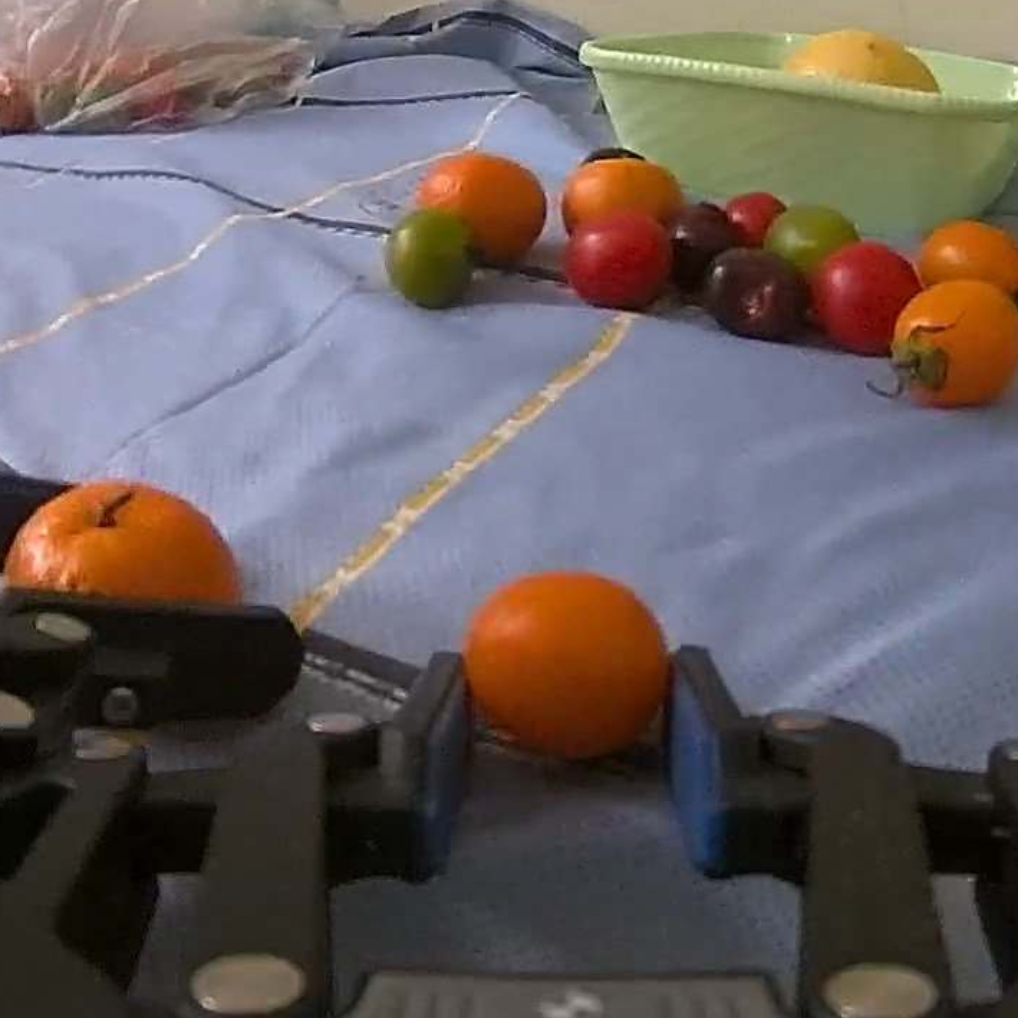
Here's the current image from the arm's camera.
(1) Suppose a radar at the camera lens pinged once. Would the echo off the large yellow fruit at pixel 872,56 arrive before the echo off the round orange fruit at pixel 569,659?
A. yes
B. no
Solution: B. no
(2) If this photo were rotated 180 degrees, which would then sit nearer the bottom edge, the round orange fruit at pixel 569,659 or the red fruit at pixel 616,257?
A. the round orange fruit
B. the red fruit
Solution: B. the red fruit
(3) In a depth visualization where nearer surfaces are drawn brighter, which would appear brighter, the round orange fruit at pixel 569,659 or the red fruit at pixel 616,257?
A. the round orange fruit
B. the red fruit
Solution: A. the round orange fruit
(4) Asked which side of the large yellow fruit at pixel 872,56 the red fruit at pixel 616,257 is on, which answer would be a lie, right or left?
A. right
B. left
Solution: A. right
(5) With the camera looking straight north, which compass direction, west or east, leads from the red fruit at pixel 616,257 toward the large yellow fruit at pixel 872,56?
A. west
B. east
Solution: B. east
